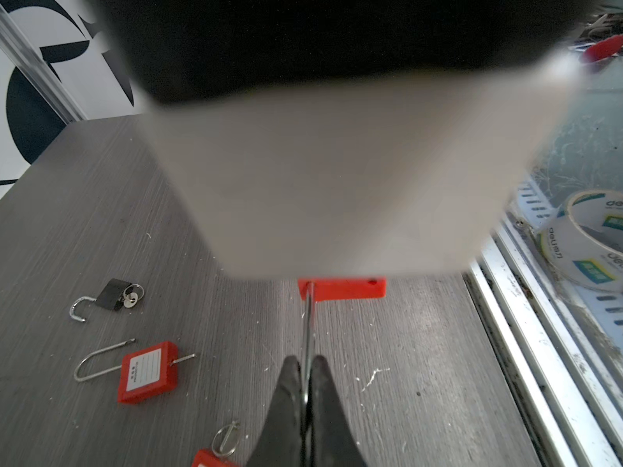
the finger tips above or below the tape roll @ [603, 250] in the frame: Below.
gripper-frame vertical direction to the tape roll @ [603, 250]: Down.
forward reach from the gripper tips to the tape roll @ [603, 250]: 13.3 cm.
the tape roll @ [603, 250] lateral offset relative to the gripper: 27.1 cm to the right.
